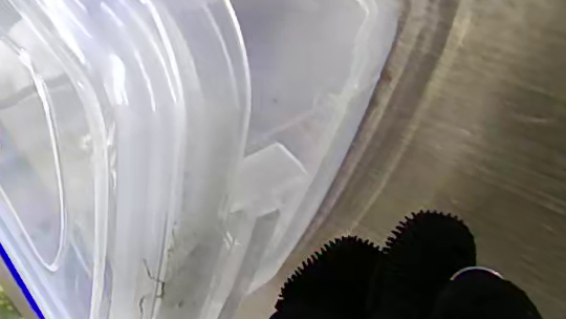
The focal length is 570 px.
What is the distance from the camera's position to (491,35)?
0.129 m

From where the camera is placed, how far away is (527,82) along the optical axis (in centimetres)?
12.8

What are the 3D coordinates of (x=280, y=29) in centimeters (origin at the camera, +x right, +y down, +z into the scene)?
(-0.2, -3.6, 16.5)

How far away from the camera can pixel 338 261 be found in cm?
12.6

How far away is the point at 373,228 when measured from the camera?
6.74 inches

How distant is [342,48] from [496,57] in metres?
0.036

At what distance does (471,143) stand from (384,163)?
0.081 feet

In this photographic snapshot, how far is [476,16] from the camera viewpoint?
0.130 m

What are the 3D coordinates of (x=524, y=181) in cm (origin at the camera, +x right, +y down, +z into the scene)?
(4.8, 0.5, 13.6)

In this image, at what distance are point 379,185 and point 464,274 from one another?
0.054 metres

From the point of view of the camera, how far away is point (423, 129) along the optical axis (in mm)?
147

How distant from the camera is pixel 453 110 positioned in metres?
0.141

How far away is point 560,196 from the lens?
13.2 cm

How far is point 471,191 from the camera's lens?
145 mm

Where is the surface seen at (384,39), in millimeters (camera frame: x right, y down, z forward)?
(22, -27, 143)

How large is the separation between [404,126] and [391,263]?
0.042 metres
